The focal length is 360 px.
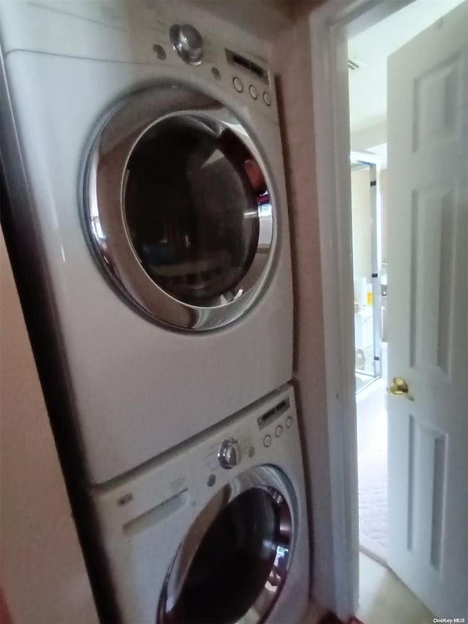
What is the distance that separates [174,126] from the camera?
2.37 ft

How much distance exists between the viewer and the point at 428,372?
3.57ft

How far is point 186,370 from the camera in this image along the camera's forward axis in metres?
0.75

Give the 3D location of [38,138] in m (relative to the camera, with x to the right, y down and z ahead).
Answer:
(-0.30, -0.27, 0.56)

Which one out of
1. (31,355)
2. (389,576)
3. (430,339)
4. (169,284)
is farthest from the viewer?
(389,576)

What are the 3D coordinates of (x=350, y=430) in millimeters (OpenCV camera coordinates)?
(362, 368, 1111)

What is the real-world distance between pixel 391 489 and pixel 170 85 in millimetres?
1449

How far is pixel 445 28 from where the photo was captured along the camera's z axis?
0.89 metres

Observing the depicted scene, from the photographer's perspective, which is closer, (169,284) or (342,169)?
(169,284)

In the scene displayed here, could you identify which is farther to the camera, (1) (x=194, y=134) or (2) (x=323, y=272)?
(2) (x=323, y=272)

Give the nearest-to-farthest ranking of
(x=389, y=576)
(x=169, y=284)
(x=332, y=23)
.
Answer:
(x=169, y=284), (x=332, y=23), (x=389, y=576)

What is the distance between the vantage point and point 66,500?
23.5 inches

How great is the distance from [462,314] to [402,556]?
0.97m

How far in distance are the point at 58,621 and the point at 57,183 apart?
73 cm

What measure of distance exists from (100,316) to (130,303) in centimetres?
6

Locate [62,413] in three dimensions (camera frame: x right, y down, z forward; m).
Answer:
(-0.33, 0.19, 0.68)

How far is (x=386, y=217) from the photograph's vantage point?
1172 millimetres

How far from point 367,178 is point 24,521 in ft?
8.58

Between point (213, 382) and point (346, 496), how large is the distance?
68cm

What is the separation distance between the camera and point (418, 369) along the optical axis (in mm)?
1119

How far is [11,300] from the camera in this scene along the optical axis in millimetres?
520

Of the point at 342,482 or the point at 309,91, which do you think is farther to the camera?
the point at 342,482

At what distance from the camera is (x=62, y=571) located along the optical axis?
1.98 feet
